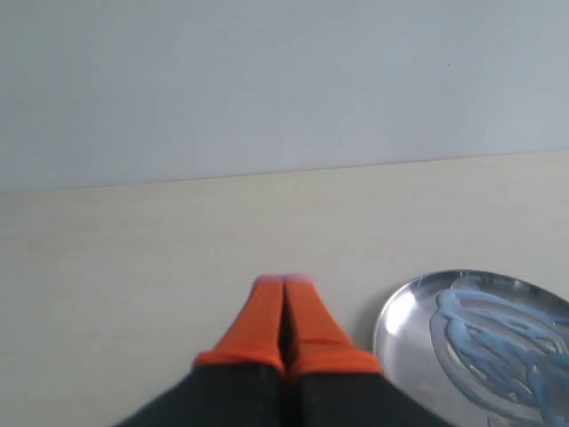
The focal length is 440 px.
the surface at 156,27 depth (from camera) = 551 millimetres
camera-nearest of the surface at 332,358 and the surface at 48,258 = the surface at 332,358
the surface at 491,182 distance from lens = 691 millimetres
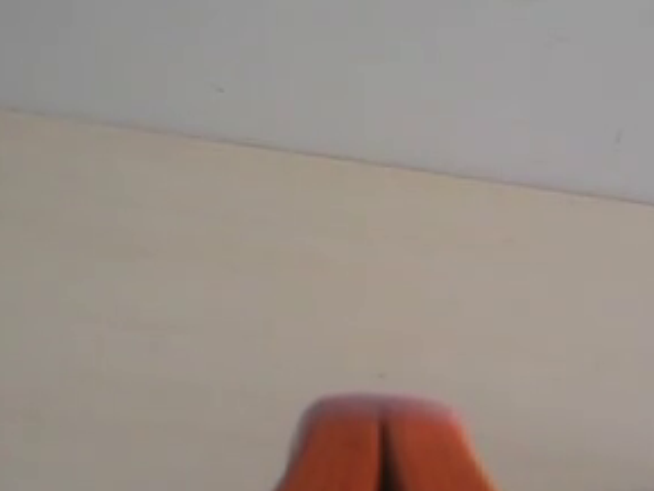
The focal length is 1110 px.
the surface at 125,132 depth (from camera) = 683 millimetres
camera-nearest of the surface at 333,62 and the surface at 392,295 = the surface at 392,295
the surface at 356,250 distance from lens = 602 millimetres
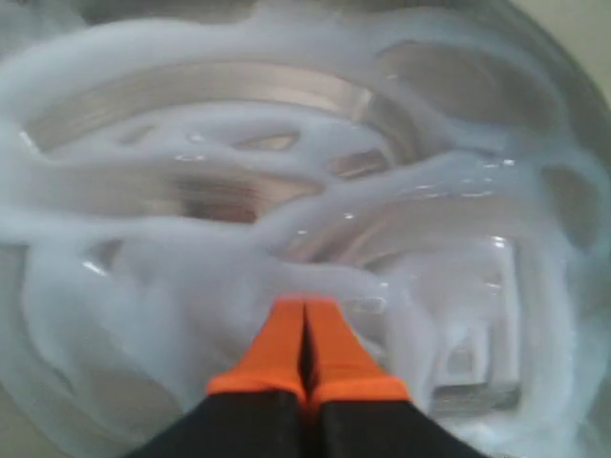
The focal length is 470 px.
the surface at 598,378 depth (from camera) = 161 millimetres
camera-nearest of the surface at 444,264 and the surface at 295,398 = the surface at 295,398
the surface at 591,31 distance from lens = 148 millimetres
